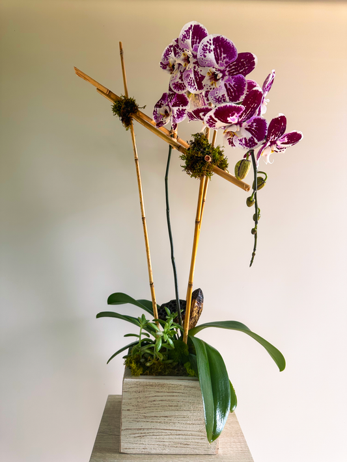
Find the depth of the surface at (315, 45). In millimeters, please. 853 millimeters
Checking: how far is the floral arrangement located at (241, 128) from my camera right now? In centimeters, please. 55.6 centimeters
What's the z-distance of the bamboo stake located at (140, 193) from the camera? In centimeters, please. 69.1 centimeters
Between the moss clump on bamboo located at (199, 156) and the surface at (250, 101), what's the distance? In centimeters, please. 10.6 centimeters
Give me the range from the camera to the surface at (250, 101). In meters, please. 0.548 meters
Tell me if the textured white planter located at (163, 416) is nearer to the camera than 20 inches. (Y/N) N
